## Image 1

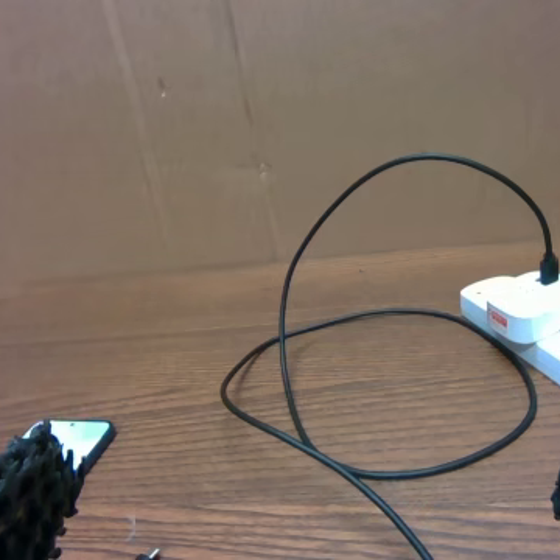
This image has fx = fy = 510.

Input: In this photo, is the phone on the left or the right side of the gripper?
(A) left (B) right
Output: (A) left
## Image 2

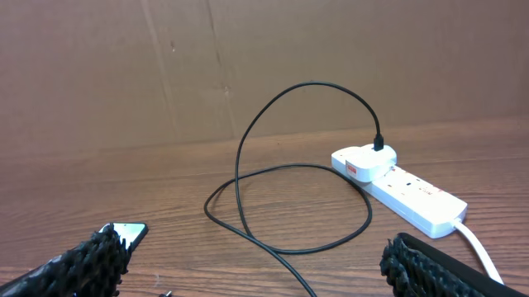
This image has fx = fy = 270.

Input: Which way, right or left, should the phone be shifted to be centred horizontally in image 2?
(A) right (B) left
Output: (A) right
